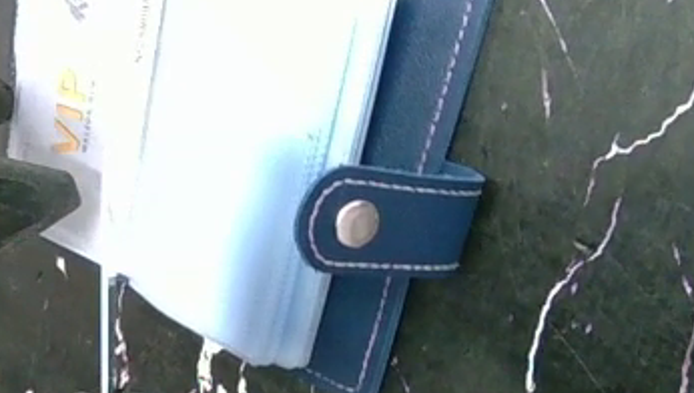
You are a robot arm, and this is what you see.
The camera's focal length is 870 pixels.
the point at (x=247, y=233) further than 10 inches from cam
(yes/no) No
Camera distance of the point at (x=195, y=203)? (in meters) 0.225 meters
